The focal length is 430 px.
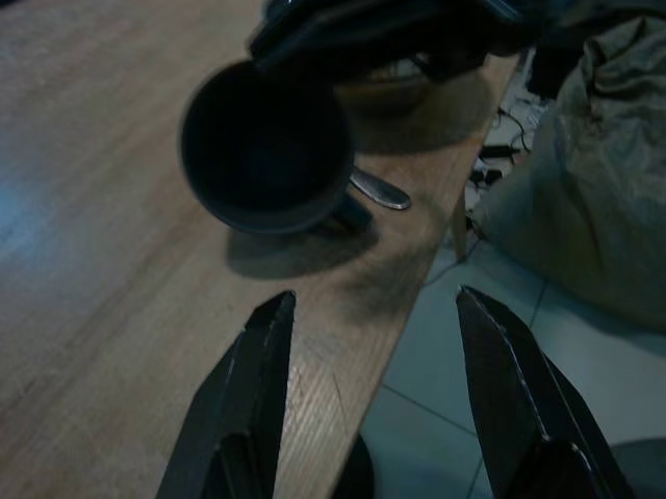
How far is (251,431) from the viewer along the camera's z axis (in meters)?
0.066

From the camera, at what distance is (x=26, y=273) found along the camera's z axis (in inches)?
10.05

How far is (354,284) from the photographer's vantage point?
0.771ft

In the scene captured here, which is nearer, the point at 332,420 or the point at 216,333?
the point at 332,420

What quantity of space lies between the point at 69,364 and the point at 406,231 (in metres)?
0.194

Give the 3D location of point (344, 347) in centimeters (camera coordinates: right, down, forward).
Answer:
(0.3, 4.9, 21.2)

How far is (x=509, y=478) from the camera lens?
0.249 ft

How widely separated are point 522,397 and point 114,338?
21.2cm

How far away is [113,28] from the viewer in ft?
1.572

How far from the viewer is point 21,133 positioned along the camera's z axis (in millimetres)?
352

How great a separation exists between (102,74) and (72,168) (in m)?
0.146

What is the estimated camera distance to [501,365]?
8.3 cm

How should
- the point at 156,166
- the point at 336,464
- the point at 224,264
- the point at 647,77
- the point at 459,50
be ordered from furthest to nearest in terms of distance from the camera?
the point at 647,77
the point at 156,166
the point at 224,264
the point at 336,464
the point at 459,50

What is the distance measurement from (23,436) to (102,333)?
0.178ft

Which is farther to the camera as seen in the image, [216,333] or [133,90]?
[133,90]

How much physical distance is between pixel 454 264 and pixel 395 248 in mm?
891

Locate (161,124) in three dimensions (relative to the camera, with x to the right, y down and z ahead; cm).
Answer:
(-14.4, -10.2, 34.6)

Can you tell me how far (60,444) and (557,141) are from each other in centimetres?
93.8

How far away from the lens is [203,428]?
2.66 inches

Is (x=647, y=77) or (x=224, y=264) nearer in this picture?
(x=224, y=264)

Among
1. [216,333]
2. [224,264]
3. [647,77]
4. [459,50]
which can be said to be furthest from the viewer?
[647,77]

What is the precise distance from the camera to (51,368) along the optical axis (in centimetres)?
21.5

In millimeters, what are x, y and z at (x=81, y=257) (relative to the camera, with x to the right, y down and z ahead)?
(-158, 5, 261)
